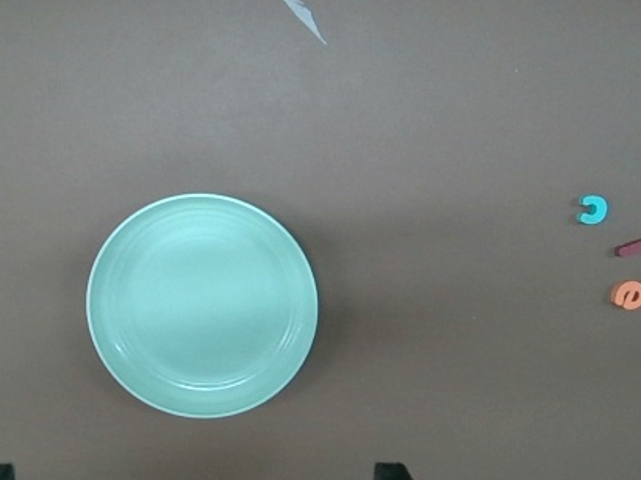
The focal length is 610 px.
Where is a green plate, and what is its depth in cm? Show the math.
Location: (200, 286)
Edges: (86, 305), (316, 305)
Apparent size = 316 - 86 = 230 px
True size: about 19.7 cm
Distance from the camera = focal length * true size / apparent size = 610 * 19.7 / 230 = 52.2 cm
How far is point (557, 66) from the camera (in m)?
0.50
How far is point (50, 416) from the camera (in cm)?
56.5
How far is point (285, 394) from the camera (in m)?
0.55
